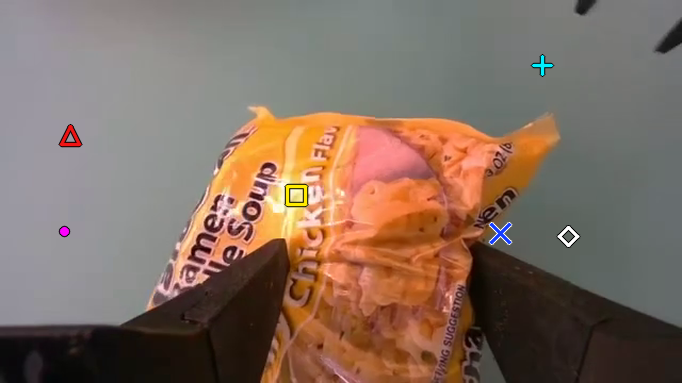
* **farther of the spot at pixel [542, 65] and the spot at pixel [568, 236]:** spot at pixel [542, 65]
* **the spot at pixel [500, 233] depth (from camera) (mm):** 135
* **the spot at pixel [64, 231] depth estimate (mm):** 149
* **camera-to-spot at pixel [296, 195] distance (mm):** 96
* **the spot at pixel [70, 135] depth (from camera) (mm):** 169
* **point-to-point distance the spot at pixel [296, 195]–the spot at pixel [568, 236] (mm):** 107
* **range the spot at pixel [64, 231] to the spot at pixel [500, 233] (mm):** 184
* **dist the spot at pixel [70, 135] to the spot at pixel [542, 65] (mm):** 233
